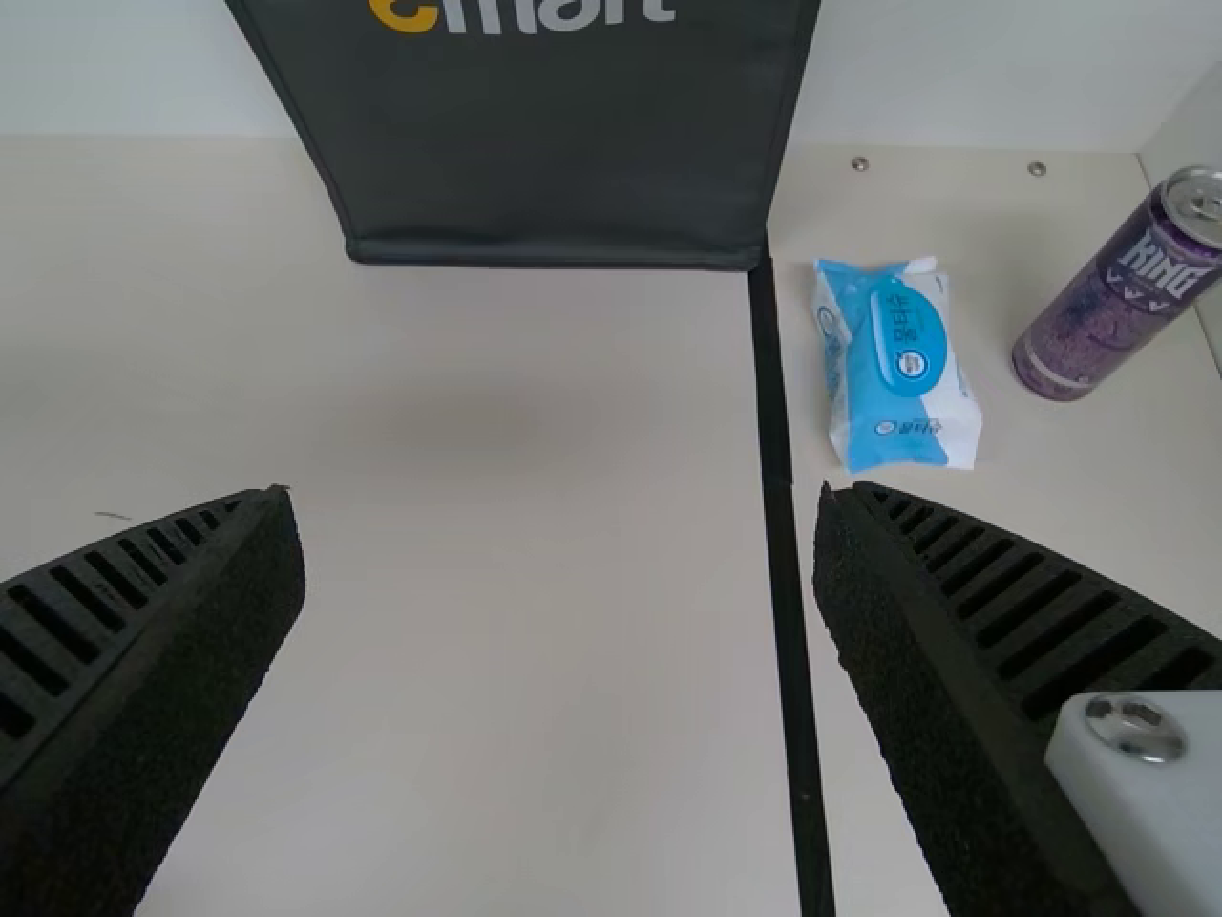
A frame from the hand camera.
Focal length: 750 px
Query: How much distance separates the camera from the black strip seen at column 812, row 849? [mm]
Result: 385 mm
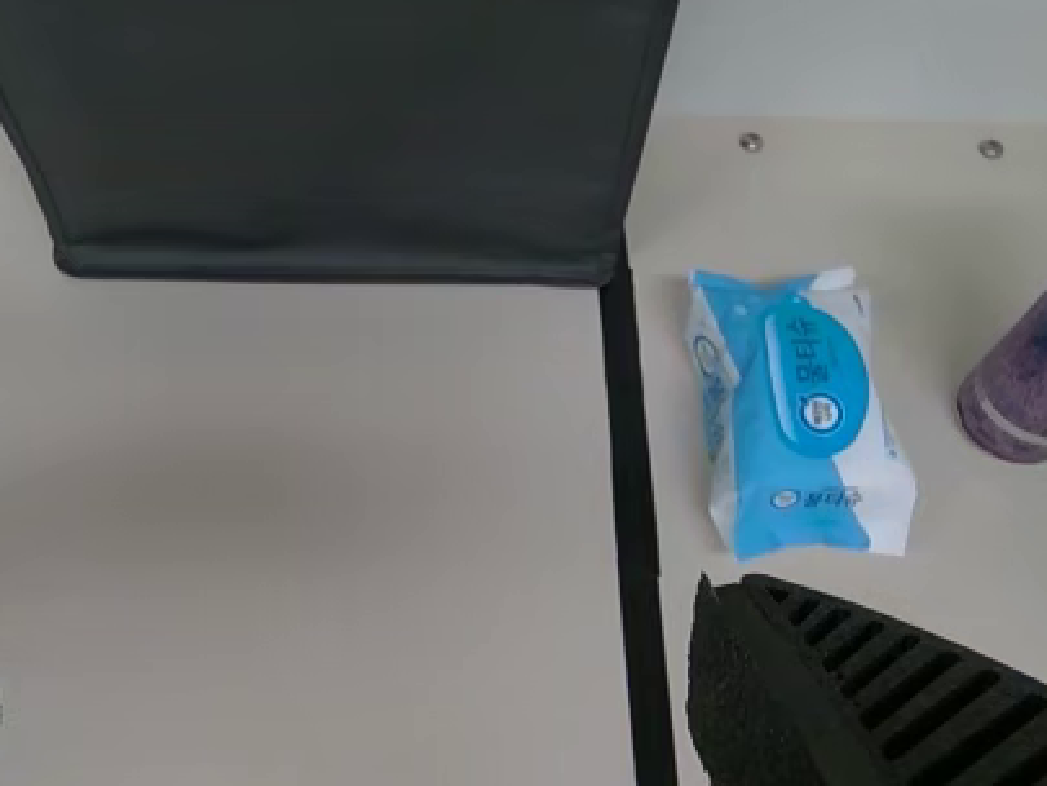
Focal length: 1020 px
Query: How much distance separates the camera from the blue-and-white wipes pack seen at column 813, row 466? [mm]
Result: 441 mm
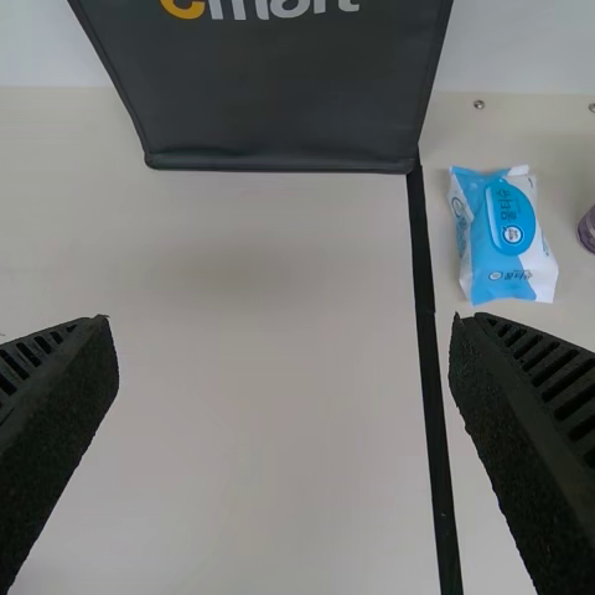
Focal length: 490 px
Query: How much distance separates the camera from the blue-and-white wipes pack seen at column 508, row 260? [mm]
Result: 441 mm
